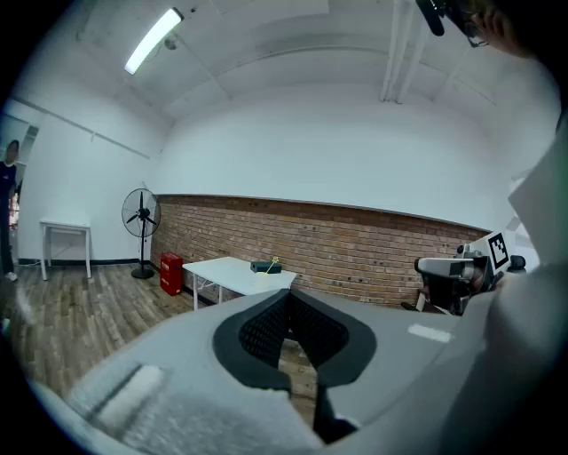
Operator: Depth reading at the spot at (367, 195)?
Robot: ~102 cm
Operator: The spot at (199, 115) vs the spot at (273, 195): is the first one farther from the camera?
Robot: yes
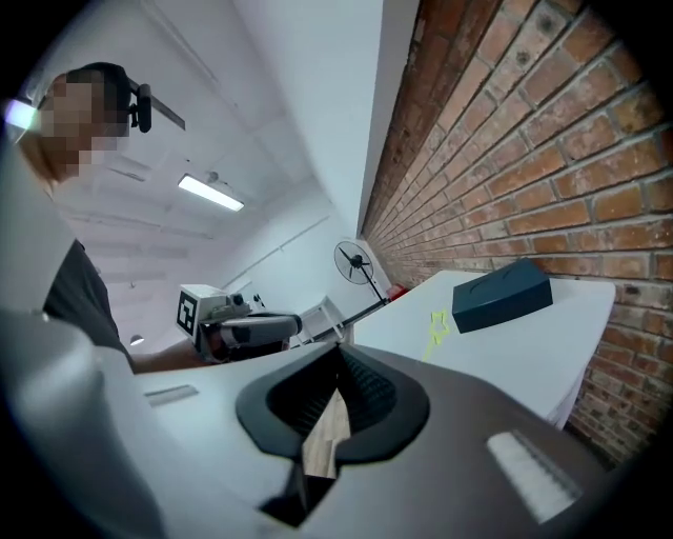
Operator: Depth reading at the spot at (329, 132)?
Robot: ~81 cm
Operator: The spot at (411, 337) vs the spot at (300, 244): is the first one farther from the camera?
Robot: no
